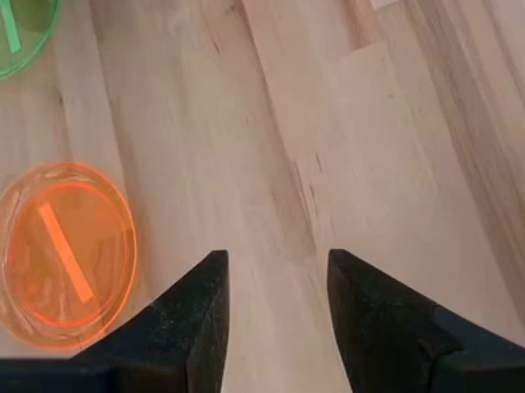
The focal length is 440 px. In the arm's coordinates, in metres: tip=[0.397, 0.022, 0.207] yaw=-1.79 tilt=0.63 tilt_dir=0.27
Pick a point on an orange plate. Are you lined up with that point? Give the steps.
Orange plate: pixel (61, 241)
Spot straight below the gripper: (353, 272)
Error right in the image ≈ -0.245 m
Error up in the image ≈ 0.025 m
Image right, in the arm's axes = (cos(yaw), sin(yaw)) = (cos(-1.79), sin(-1.79)) = (-0.217, -0.976)
Image up, in the arm's axes = (-sin(yaw), cos(yaw)) = (0.976, -0.217)
Move = error right × image right + error up × image up = -0.245 × (-0.217, -0.976) + 0.025 × (0.976, -0.217) = (0.078, 0.234) m
Target = tip + move = (0.397, 0.022) + (0.078, 0.234) = (0.475, 0.256) m
Distance to move = √(0.078² + 0.234²) = 0.247 m
Lined up (within 0.02 m)? 0.247 ≥ 0.02, so no
